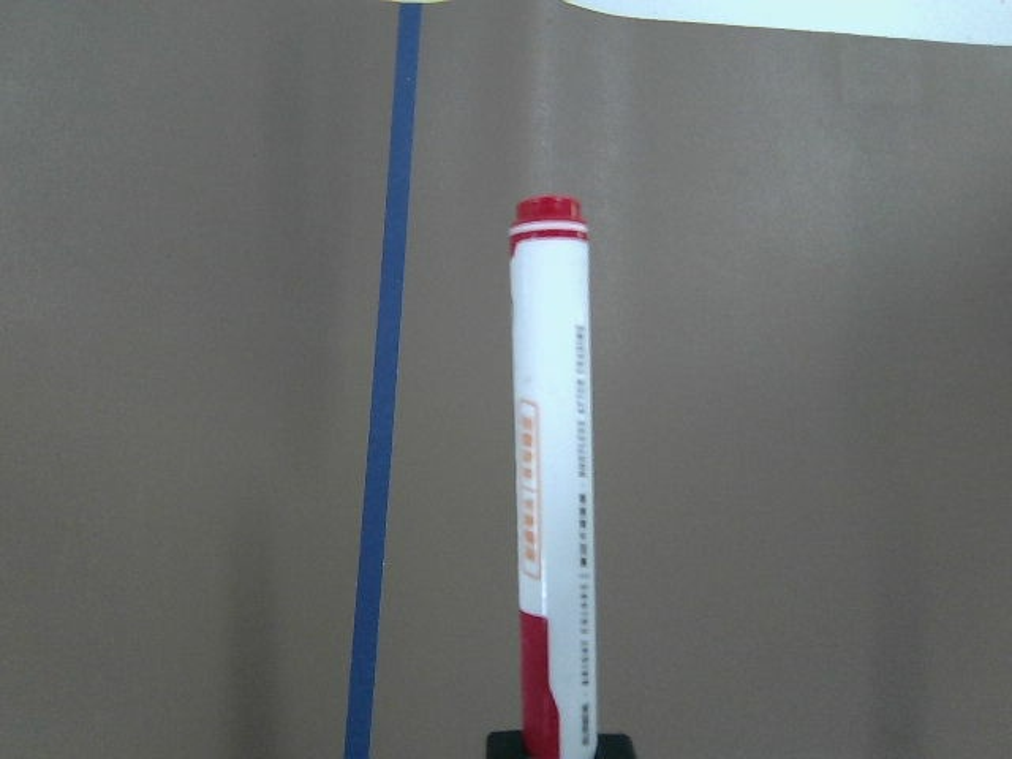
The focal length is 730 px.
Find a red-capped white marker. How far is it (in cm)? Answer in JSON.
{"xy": [549, 230], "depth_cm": 13.2}
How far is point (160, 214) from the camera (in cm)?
33.6
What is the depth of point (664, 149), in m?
0.36
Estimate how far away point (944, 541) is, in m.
0.34
